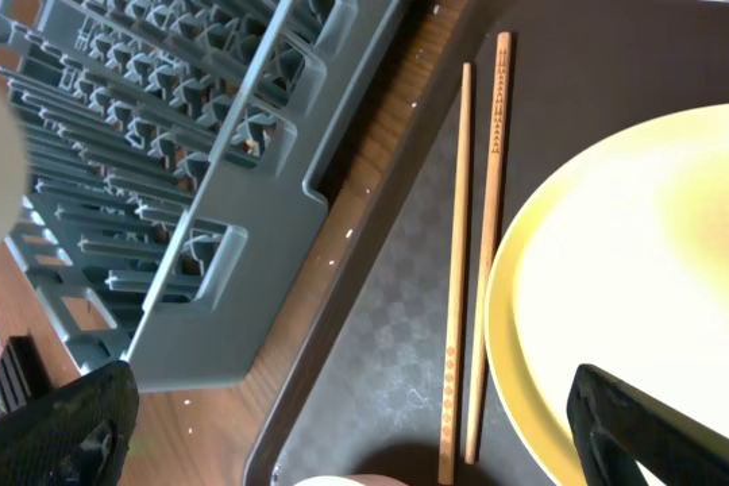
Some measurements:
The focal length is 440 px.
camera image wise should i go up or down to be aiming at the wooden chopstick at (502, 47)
Up.
